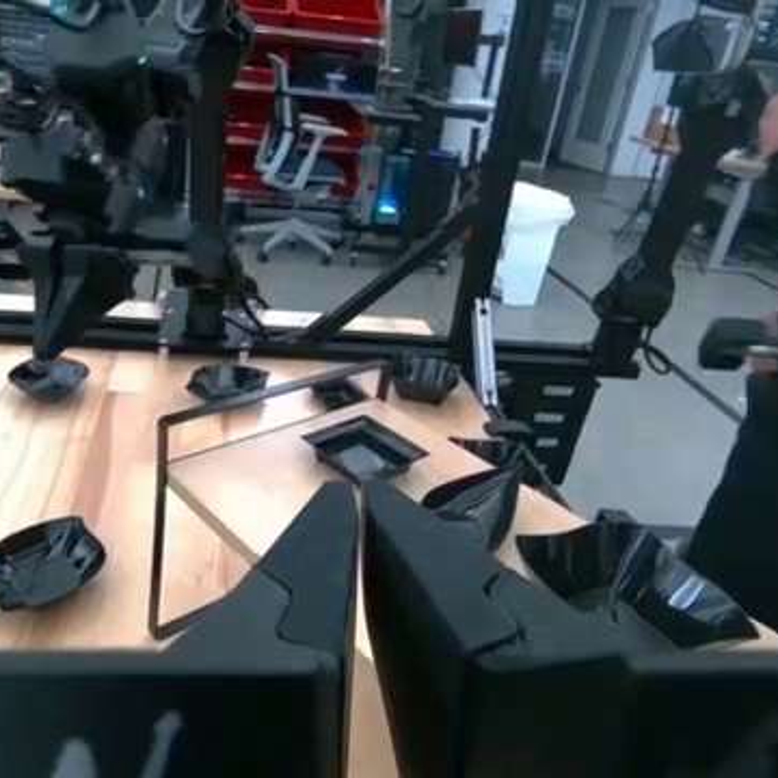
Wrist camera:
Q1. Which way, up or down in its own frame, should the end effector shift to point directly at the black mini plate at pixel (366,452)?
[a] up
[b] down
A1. b

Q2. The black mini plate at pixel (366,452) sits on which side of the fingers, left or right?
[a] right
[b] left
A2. a

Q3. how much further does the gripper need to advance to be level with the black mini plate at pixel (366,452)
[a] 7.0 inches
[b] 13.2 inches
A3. b

